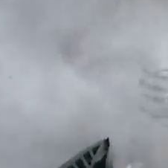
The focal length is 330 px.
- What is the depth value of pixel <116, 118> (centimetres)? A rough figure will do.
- 13 centimetres
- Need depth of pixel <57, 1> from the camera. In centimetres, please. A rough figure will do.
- 12 centimetres
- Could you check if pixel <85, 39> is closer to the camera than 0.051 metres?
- No
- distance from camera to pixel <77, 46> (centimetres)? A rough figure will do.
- 12 centimetres
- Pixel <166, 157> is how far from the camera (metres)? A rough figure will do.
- 0.12 metres
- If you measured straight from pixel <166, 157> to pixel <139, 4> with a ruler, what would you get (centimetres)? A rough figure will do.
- 6 centimetres
